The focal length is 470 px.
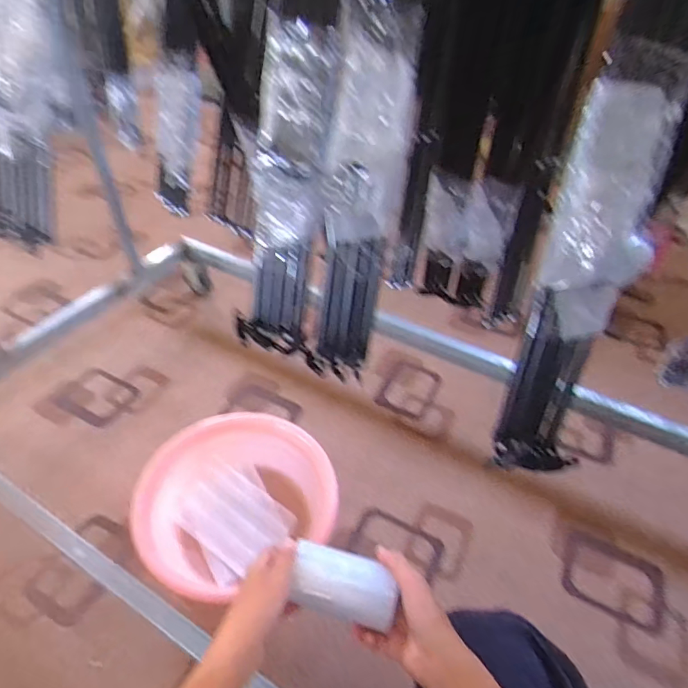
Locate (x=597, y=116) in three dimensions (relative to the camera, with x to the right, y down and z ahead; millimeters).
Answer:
(145, -130, 276)

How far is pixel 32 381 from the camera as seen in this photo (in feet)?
3.792

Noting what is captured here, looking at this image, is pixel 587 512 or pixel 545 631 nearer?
pixel 545 631

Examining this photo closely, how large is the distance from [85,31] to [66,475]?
2.174m

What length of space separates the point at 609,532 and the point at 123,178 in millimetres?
2240

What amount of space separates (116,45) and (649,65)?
258.3cm

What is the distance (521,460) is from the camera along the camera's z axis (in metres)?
0.344

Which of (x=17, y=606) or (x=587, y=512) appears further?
(x=587, y=512)

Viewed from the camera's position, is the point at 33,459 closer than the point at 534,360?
No

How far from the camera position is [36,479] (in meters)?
0.947

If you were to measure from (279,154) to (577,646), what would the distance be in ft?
3.059

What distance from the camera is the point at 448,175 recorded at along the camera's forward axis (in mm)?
578

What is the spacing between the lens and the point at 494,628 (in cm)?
41.5

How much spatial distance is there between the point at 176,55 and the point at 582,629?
50.66 inches

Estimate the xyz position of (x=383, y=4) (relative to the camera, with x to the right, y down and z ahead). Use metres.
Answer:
(0.027, -0.233, 0.330)

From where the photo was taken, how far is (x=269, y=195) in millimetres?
400

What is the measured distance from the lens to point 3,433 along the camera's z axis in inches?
40.20

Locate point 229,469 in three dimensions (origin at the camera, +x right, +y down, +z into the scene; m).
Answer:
(-0.239, 0.262, 0.950)

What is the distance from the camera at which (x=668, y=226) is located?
204.6 centimetres

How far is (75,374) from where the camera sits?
1197 mm

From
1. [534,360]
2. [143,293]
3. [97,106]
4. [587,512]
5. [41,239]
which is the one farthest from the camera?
[97,106]

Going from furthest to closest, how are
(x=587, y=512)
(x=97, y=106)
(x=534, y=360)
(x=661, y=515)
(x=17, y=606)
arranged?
(x=97, y=106), (x=661, y=515), (x=587, y=512), (x=17, y=606), (x=534, y=360)

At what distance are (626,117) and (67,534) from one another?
0.856m
